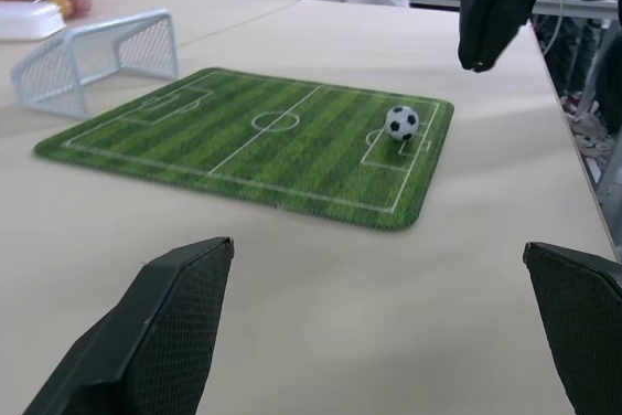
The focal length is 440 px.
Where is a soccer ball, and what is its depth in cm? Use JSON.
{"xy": [400, 120], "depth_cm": 27.6}
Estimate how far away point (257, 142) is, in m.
0.274
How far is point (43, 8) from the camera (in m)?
0.472
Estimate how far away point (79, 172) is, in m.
0.238
